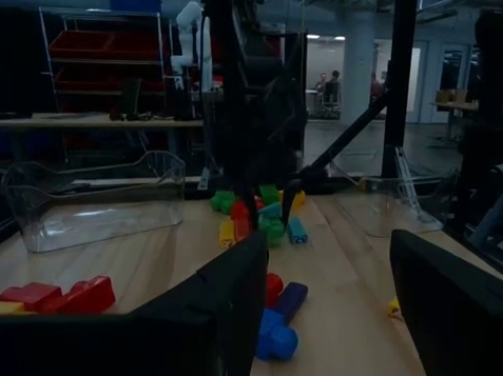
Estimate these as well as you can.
The red block at (37, 293) lies roughly 39 centimeters from the fingertips.
